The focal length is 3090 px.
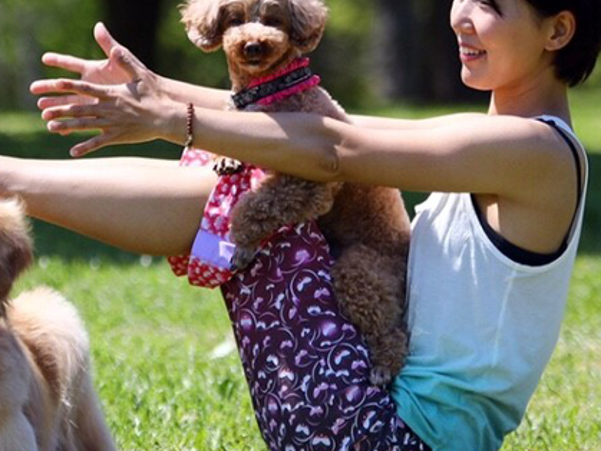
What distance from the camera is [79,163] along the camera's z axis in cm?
971

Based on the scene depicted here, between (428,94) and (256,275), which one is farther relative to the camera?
(428,94)

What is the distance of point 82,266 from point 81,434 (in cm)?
912

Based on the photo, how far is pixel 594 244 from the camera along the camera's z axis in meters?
23.0

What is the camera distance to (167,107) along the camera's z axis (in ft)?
29.2

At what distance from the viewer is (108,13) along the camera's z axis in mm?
42189

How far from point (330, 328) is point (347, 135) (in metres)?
0.62

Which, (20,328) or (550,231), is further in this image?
(20,328)

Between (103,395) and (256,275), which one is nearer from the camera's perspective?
(256,275)

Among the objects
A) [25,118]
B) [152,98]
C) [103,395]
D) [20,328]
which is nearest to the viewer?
[152,98]

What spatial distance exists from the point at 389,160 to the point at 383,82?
185 ft

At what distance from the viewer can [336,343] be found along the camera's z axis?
9.39 meters

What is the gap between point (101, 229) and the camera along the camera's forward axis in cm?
960

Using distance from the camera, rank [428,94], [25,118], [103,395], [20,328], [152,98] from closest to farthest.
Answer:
[152,98]
[20,328]
[103,395]
[25,118]
[428,94]

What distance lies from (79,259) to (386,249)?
11189 mm

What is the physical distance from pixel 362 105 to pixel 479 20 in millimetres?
43190

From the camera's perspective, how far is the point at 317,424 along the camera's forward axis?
9326 mm

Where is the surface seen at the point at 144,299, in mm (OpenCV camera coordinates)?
(-920, 435, 18190)

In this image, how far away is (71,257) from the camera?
2107cm

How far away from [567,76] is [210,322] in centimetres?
775

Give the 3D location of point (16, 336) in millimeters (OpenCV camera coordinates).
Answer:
(-967, 379, 10519)

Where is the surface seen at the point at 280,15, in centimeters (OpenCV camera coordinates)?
(-6, -67, 982)

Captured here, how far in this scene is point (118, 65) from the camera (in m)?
9.19
